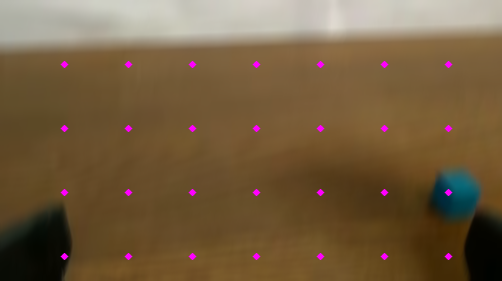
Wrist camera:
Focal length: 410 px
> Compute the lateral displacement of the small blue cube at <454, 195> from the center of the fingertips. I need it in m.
Right by 0.143 meters
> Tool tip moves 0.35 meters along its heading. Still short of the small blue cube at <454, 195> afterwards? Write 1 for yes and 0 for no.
0
